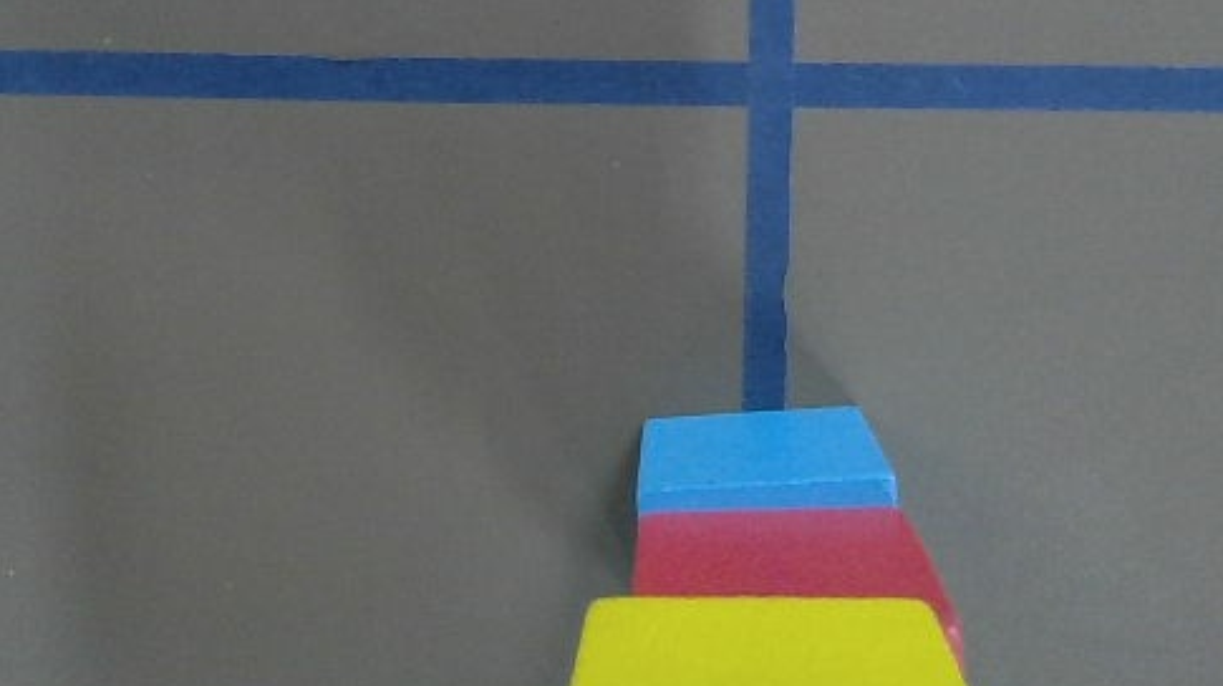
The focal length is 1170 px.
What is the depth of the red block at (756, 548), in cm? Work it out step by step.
True size ≈ 5.4 cm
Opposite edges: (639, 525), (940, 586)
Size in the image = √((940 - 639)² + (586 - 525)²) = 307 px
Depth = focal length · true size / size in the image = 1170 · 5.4 / 307 = 20.6 cm
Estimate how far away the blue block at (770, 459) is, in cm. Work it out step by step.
True size ≈ 4.8 cm
Opposite edges: (642, 463), (884, 456)
Size in the image = √((884 - 642)² + (463 - 456)²) = 242 px
Depth = focal length · true size / size in the image = 1170 · 4.8 / 242 = 23.2 cm
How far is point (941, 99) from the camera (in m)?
0.257
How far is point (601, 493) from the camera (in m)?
0.267
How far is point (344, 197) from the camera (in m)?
0.261
